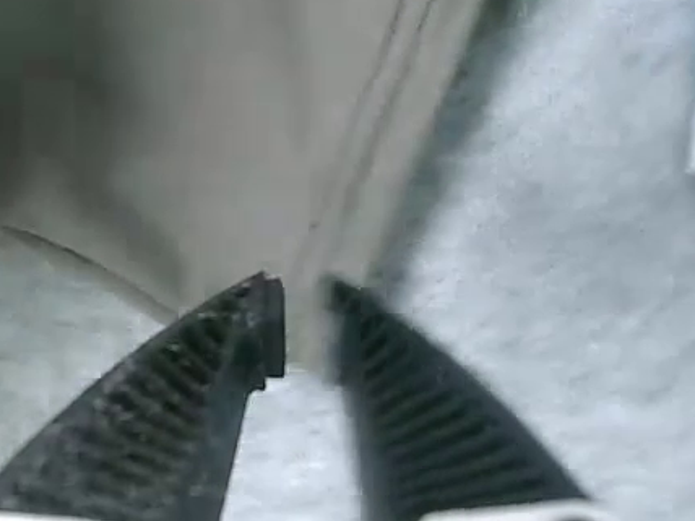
Estimate, in the real 3D scene, the distance from pixel column 20, row 187 to pixel column 366, row 189. Use millimetres. Format: JSON -> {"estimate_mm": 92}
I'd like the distance from the camera to pixel column 366, row 189. Use millimetres. Format: JSON -> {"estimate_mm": 176}
depth of pixel column 172, row 443
Use millimetres. Format: JSON -> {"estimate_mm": 94}
Does pixel column 647, row 409 lie farther from the camera than pixel column 109, row 494? Format: JSON -> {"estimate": true}
how far is it pixel column 548, row 270 to pixel column 109, row 494
Use millimetres. Format: JSON -> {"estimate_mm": 142}
I'd like the distance from the camera to pixel column 369, row 409. Use millimetres. Format: JSON -> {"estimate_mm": 105}
How far away from the viewer does pixel column 548, row 270 sit? Use millimetres. Format: JSON -> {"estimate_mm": 200}
How far from the camera would you say pixel column 20, row 187 is? Use millimetres. Format: JSON -> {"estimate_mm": 191}
